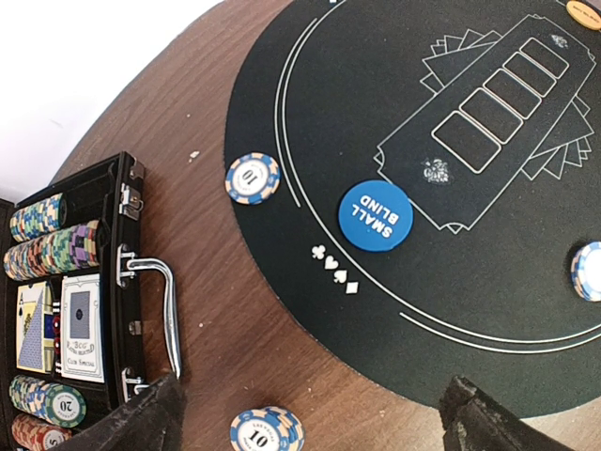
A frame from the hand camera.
Measured from the camera, the spot at (169, 279) is 22.1 centimeters away.
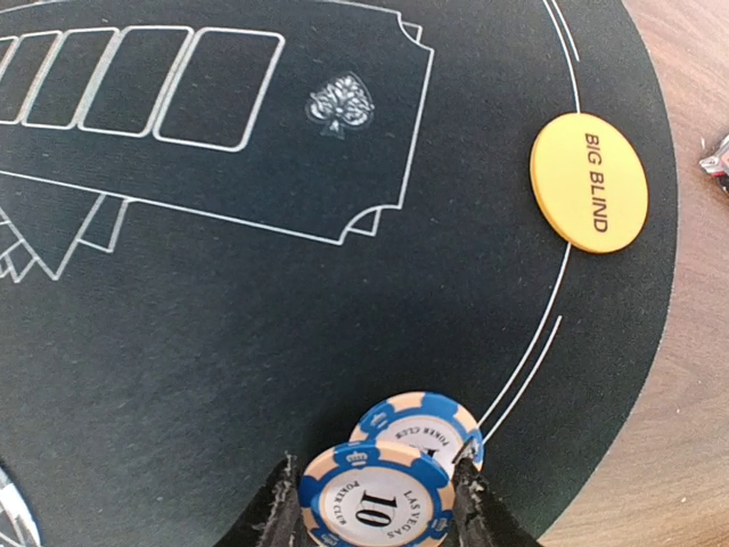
Measured from the camera, the spot at (275, 308) is 10.5 centimeters away.
